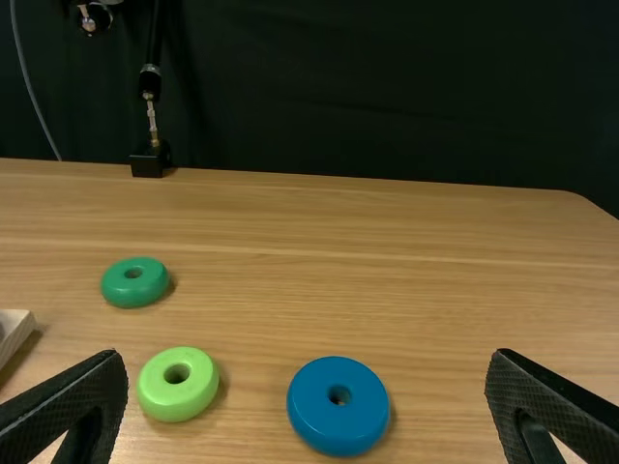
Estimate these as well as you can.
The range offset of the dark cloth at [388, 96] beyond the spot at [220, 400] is 384 millimetres.
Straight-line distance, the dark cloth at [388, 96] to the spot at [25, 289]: 579 millimetres.
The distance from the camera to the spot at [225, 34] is 616 millimetres.
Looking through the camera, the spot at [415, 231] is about 479 millimetres away.
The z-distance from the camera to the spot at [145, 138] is 685 millimetres.
